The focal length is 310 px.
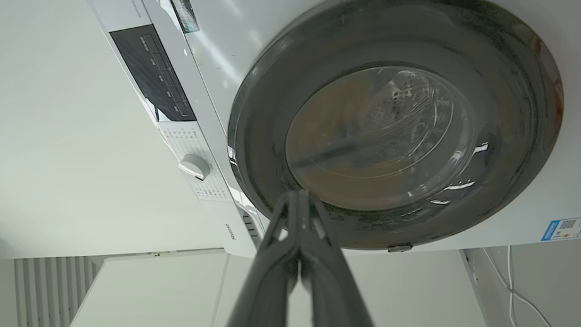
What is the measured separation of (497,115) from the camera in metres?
0.433

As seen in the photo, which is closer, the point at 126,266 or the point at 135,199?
the point at 135,199

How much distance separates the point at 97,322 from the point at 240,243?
1291 millimetres

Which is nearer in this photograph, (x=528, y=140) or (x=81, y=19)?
(x=528, y=140)

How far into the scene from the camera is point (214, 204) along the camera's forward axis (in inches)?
25.62

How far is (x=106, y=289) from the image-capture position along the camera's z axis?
65.13 inches

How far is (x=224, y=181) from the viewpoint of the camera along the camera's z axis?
0.603 metres

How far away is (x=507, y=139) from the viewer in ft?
1.484

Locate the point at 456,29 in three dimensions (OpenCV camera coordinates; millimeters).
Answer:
(188, -152, 358)

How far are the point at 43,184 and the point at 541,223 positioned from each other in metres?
1.857

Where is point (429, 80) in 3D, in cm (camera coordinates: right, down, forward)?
(21.9, -13.1, 49.6)

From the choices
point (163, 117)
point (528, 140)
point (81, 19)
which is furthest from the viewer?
point (81, 19)

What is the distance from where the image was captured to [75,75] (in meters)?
1.056

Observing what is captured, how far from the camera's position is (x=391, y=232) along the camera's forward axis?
0.621 m

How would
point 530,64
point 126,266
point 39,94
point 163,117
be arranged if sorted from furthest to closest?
point 126,266, point 39,94, point 163,117, point 530,64

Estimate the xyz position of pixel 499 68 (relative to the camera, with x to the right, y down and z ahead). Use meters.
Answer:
(0.257, -0.116, 0.384)

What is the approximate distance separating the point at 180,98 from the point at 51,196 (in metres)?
1.411

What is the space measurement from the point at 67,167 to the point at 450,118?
1495 millimetres

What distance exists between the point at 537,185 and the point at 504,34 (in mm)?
336

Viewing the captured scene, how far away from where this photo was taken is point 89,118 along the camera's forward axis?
116.7 cm

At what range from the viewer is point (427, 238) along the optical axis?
0.608 meters

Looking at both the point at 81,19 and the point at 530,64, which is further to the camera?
the point at 81,19

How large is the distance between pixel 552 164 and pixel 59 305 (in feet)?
9.118
